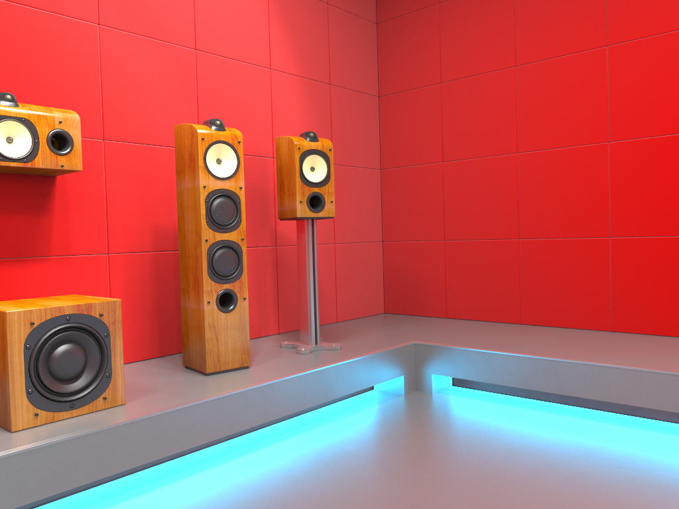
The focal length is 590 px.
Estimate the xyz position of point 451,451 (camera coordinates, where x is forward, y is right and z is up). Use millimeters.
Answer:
(2158, 412, -721)

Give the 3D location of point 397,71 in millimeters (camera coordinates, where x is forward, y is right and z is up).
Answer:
(3946, 389, 1230)

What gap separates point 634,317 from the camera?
304 centimetres

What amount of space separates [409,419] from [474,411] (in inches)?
12.1

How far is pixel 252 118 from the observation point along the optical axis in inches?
127

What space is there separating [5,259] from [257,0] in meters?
1.91

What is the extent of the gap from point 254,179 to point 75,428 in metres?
1.77

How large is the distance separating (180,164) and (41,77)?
0.64 metres

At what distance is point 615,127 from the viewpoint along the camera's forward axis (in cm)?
306

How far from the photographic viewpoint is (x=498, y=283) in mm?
3527

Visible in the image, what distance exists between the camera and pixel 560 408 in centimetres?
263

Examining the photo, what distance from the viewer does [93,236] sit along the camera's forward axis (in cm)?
254

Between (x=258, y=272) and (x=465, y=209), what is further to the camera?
(x=465, y=209)

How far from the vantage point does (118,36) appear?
2628 millimetres

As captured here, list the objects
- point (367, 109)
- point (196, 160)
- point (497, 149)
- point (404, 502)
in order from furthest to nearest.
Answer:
point (367, 109) > point (497, 149) > point (196, 160) > point (404, 502)

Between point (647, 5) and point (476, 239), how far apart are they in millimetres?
1506

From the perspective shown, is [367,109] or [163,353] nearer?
[163,353]

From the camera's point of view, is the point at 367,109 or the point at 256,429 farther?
the point at 367,109

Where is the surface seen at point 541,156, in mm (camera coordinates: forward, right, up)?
(3323, 1141, 553)

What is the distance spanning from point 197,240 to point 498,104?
2047 mm

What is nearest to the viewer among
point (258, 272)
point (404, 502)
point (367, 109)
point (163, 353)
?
point (404, 502)

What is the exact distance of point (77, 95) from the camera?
249 cm

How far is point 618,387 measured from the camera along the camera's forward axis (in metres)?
2.35
